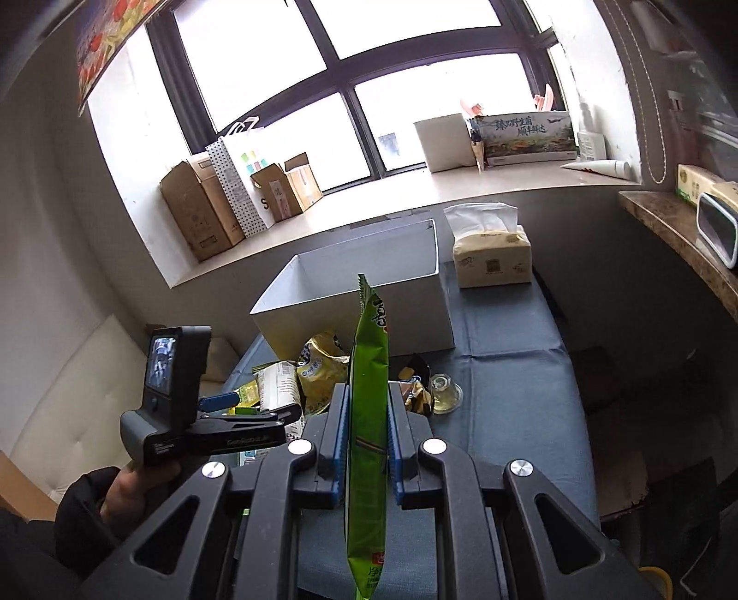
Operator: Say which is nearer to the lens: the surface at (331, 311) or the surface at (538, 236).
Robot: Out of the surface at (331, 311) and the surface at (538, 236), closest to the camera is the surface at (331, 311).
Operator: Okay, the surface at (578, 196) versus the surface at (348, 125): which one's closer to the camera?
Robot: Of the surface at (348, 125) and the surface at (578, 196), the one nearer the lens is the surface at (578, 196).
Operator: Distance of the surface at (348, 125) relative to the surface at (578, 196)?
Robot: Going straight from the surface at (578, 196) to the surface at (348, 125) covers 88.4 cm.
Operator: Can you tell how far the surface at (531, 387) is from the camera?
Robot: The range from the camera to the surface at (531, 387) is 28.4 cm.
Operator: Distance, the surface at (205, 168) to the surface at (331, 311)?
Robot: distance from the surface at (205, 168) to the surface at (331, 311) is roughly 85.7 cm
Operator: I need to know: is the surface at (123, 292) over 43 cm from the camera? Reply YES or NO.
Robot: YES.
Operator: Please tell me the depth of the surface at (205, 168) as seen from the camera.
Robot: The distance between the lens and the surface at (205, 168) is 79.8 cm.
Operator: what's the real distance the surface at (538, 236) to the surface at (123, 292)
Robot: Measured point to point, the surface at (538, 236) and the surface at (123, 292) are 164.6 cm apart.
